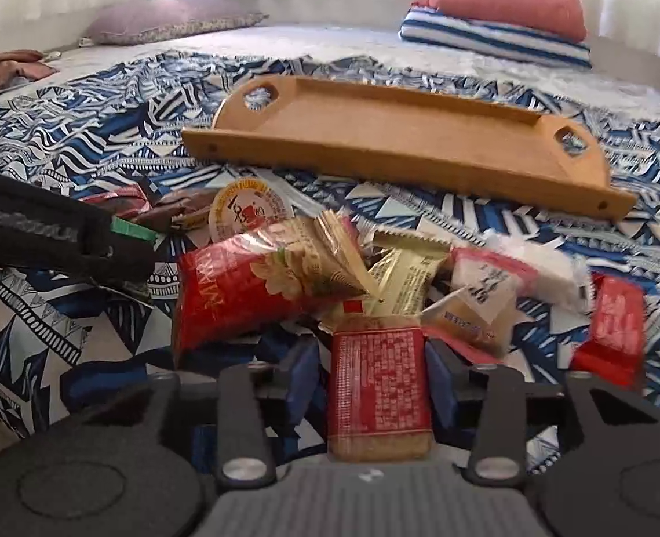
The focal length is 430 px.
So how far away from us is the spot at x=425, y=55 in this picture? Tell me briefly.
Estimated at 101.0 cm.
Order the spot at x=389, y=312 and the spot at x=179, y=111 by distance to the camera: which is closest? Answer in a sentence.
The spot at x=389, y=312 is in front.
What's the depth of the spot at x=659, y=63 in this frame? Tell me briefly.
About 123.5 cm.
